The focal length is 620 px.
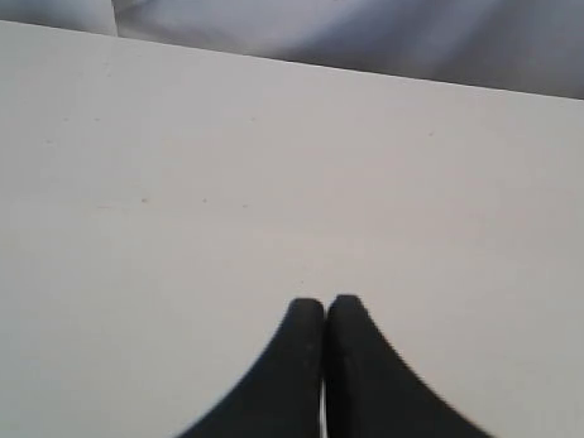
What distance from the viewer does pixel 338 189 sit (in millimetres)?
486

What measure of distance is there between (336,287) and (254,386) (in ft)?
1.031

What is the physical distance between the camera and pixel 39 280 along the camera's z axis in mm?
386

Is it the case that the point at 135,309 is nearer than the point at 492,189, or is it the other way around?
the point at 135,309

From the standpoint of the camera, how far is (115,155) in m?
0.506

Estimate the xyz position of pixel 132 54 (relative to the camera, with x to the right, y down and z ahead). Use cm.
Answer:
(-17.1, -17.6, 67.4)

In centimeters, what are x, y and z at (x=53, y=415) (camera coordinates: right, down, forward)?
(-11.5, 9.5, 31.2)

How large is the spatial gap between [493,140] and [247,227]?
0.268 metres

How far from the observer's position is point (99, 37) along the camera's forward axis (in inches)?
27.79

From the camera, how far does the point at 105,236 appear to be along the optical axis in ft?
1.385

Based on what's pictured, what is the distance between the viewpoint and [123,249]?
0.414 meters

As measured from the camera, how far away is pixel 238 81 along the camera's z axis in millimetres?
640

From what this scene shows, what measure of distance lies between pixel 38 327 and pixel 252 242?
140mm

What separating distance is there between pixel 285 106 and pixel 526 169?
0.230 metres

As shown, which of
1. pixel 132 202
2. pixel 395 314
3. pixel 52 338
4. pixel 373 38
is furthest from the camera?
pixel 373 38

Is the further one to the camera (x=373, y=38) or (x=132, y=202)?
(x=373, y=38)

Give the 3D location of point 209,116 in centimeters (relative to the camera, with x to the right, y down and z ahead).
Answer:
(-7.6, -9.4, 57.1)

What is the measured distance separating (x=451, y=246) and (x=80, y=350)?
0.249 meters

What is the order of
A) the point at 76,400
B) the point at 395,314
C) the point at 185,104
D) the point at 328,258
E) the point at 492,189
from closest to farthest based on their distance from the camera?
the point at 76,400, the point at 395,314, the point at 328,258, the point at 492,189, the point at 185,104

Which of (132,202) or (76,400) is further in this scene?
(132,202)

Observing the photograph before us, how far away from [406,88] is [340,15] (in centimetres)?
23.6

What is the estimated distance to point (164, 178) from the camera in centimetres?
48.4

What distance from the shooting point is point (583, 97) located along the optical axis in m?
0.859
